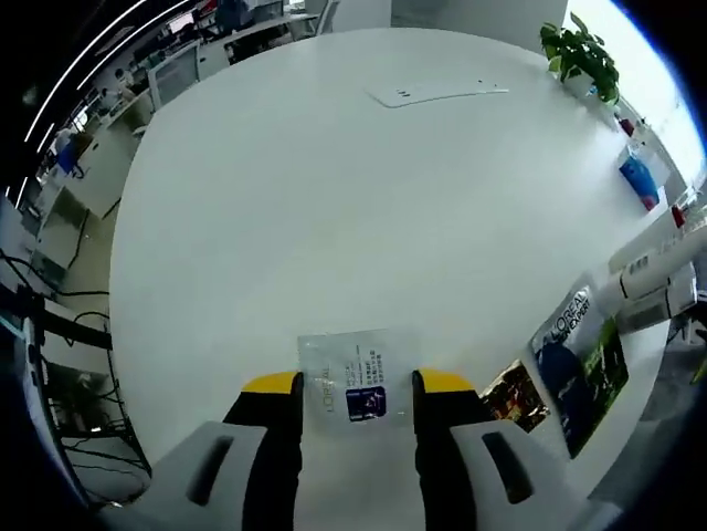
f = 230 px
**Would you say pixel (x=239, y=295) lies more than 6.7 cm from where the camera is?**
Yes.

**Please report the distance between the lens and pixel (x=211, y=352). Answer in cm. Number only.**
14.8

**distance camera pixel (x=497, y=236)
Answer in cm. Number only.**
17.2

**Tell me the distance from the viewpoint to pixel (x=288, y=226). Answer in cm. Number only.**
18.5

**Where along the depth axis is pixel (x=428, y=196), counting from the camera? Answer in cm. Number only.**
18.9

